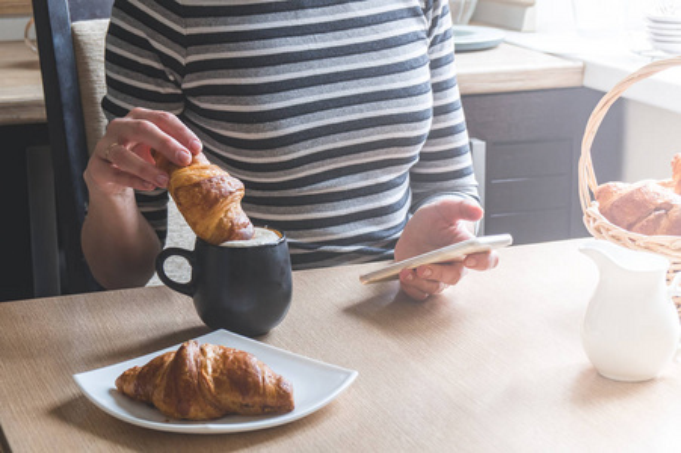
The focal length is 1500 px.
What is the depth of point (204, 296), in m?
1.33
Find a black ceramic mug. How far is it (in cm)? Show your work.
Location: (236, 283)
Opposite edges: (156, 269), (290, 292)
Size in pixels = √((290 − 156)² + (292 − 269)²) = 136 px
Actual size ≈ 12.0 cm
Depth = focal length × actual size / size in pixels = 1500 × 12.0 / 136 = 132.4 cm
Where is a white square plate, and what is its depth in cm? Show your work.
Location: (280, 361)
Opposite edges: (89, 397), (355, 376)
Size in pixels = √((355 − 89)² + (397 − 376)²) = 267 px
Actual size ≈ 21.9 cm
Depth = focal length × actual size / size in pixels = 1500 × 21.9 / 267 = 123.0 cm
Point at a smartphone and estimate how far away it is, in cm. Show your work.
Location: (441, 255)
Opposite edges: (360, 280), (511, 236)
Size in pixels = √((511 − 360)² + (280 − 236)²) = 157 px
Actual size ≈ 14.4 cm
Depth = focal length × actual size / size in pixels = 1500 × 14.4 / 157 = 137.6 cm
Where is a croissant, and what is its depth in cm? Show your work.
Location: (207, 384)
Opposite edges: (118, 378), (292, 388)
Size in pixels = √((292 − 118)² + (388 − 378)²) = 174 px
Actual size ≈ 13.8 cm
Depth = focal length × actual size / size in pixels = 1500 × 13.8 / 174 = 119.0 cm
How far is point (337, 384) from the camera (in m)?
1.23
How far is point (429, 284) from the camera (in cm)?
142.2
